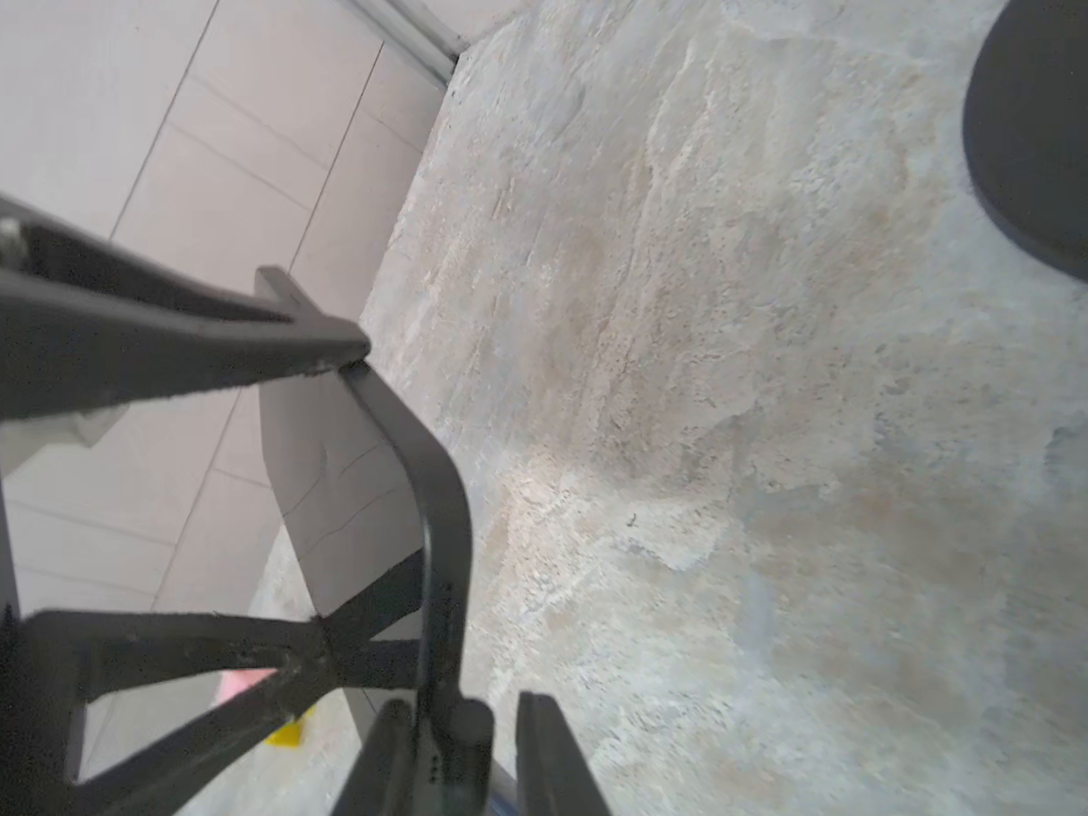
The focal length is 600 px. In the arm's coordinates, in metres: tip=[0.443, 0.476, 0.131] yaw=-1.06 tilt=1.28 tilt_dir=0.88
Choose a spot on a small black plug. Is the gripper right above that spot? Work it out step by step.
Small black plug: pixel (466, 750)
Going straight down, the gripper lands at: (814, 780)
Gap right in the picture ≈ 0.006 m (as if seen from straight overhead; perspective puts the point's pixel left of the landing spot)
Gap up in the picture ≈ -0.004 m
Picture right, in the arm's axes = (cos(yaw), sin(yaw)) = (cos(-1.06), sin(-1.06)) = (0.489, -0.872)
Picture up, in the arm's axes = (-sin(yaw), cos(yaw)) = (0.872, 0.489)
Move = gap right * picture right + gap up * picture up = 0.006 * (0.489, -0.872) + (-0.004) * (0.872, 0.489) = (-0.001, -0.007) m
Goal = tip + move = (0.443, 0.476) + (-0.001, -0.007) = (0.442, 0.469) m
Distance to move = sqrt((-0.001)^2 + (-0.007)^2) = 0.007 m
Lined up (within 0.02 m)? 0.007 < 0.02, so yes
